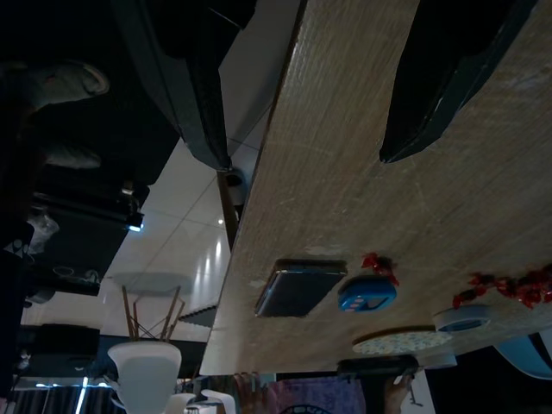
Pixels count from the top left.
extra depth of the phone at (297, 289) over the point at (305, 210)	13.1 centimetres
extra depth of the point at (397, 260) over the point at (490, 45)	29.3 centimetres
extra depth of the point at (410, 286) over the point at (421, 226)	13.0 centimetres
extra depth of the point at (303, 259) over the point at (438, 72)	26.6 centimetres
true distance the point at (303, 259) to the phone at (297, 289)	6.7 centimetres
